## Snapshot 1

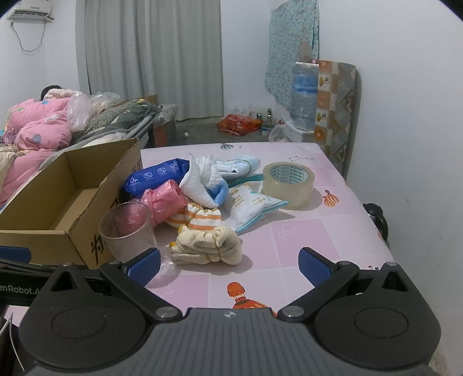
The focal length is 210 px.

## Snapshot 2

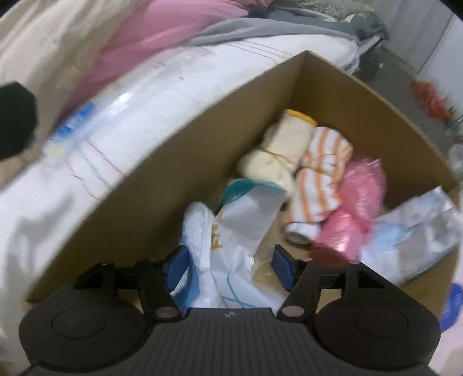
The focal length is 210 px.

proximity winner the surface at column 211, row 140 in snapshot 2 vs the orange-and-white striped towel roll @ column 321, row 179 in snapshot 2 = the surface at column 211, row 140 in snapshot 2
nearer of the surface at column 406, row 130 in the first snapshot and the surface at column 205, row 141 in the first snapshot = the surface at column 406, row 130 in the first snapshot
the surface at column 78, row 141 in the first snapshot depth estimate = 734 mm
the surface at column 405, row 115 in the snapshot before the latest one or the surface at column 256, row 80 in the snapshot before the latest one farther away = the surface at column 256, row 80 in the snapshot before the latest one
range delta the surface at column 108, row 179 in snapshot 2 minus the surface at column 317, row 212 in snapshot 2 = -28 mm
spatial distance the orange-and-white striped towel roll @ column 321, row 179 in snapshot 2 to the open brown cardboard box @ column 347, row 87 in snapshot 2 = 109 mm
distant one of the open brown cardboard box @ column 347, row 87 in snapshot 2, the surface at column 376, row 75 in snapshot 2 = the surface at column 376, row 75 in snapshot 2
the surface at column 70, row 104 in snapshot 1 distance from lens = 687 mm
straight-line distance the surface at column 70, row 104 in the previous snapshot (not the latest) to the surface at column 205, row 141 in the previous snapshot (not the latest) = 1450 mm
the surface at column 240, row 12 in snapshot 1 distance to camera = 1897 mm
